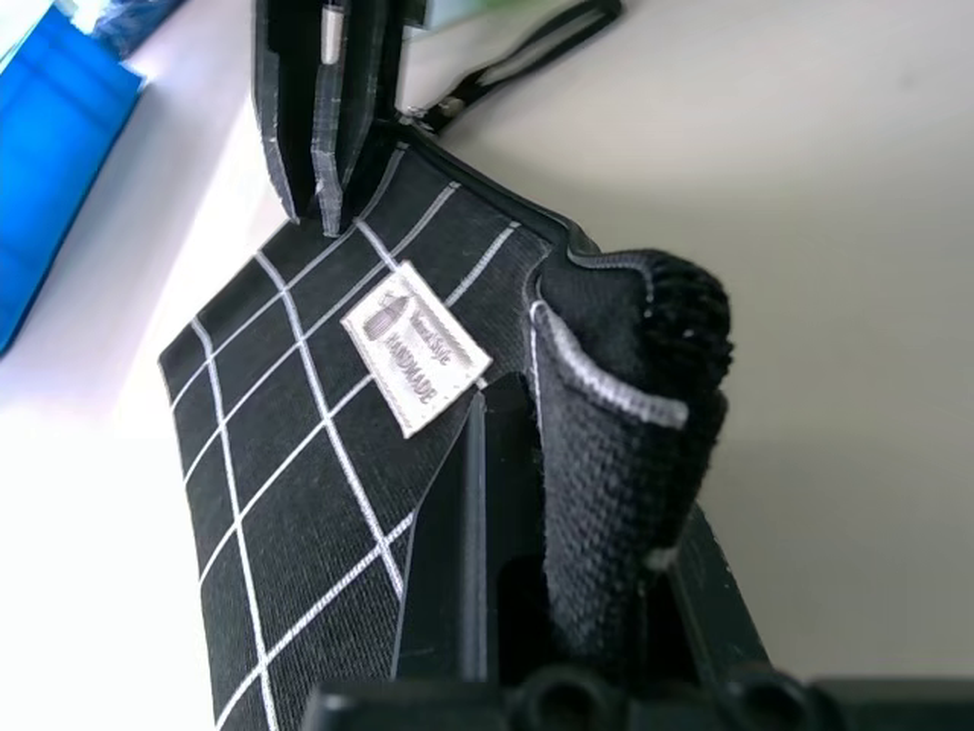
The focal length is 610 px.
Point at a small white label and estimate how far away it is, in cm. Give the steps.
Location: (420, 357)
Endpoints: (374, 378), (449, 314)
Apparent size = sqrt((449 - 374)**2 + (378 - 314)**2) = 99 px
Actual size ~ 2.3 cm
Distance = focal length * actual size / apparent size = 610 * 2.3 / 99 = 14.2 cm
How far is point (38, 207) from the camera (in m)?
0.380
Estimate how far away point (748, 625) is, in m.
0.059
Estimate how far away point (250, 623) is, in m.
0.118
